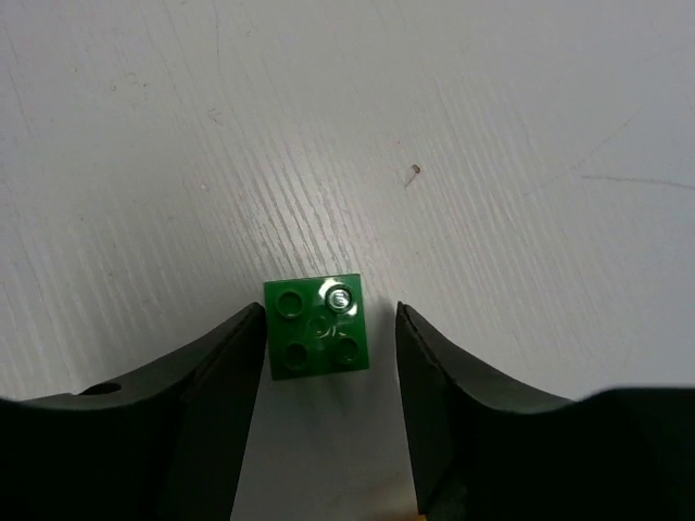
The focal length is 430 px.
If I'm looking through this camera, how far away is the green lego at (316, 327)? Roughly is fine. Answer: The camera is 13 centimeters from the green lego at (316, 327).
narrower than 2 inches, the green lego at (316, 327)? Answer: yes
